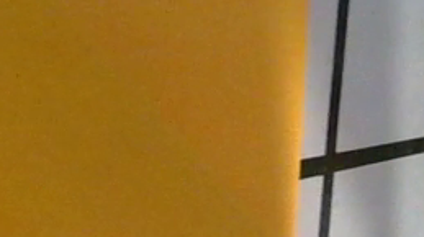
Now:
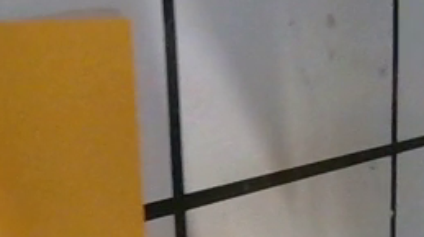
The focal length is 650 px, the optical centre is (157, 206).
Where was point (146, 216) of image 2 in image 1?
[301, 174]
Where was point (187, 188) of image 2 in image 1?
[338, 146]
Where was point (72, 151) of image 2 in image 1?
[240, 84]
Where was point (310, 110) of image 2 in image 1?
out of view
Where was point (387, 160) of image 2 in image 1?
out of view
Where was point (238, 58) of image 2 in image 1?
out of view
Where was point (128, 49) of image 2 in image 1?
out of view
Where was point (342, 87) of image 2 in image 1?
out of view
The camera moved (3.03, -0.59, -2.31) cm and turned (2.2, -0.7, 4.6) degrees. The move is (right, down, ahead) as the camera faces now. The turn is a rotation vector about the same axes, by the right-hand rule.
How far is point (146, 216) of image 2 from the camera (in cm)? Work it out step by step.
In image 1: (301, 174)
Lens distortion: small
Corrected for the turn = (301, 174) rotated by (-2.2, 0.7, -4.6) degrees = (307, 187)
Shift in x = 307 - 146 = 161 px
Pixels from centre = 307 - 157 = 150 px
Depth = (focal length * move right - pixels from centre * move ahead) / shift = (650 * 3.03 - 150 * (-2.31)) / 161 = (1969.5 - (-346.5)) / 161 = 2316 / 161 = 14.4 cm
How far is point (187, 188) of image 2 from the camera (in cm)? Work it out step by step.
In image 1: (338, 146)
Lens distortion: small
Corrected for the turn = (338, 146) rotated by (-2.2, 0.7, -4.6) degrees = (342, 156)
Shift in x = 342 - 187 = 155 px
Pixels from centre = 342 - 157 = 185 px
Depth = (focal length * move right - pixels from centre * move ahead) / shift = (650 * 3.03 - 185 * (-2.31)) / 155 = (1969.5 - (-427.35)) / 155 = 2396.85 / 155 = 15.5 cm
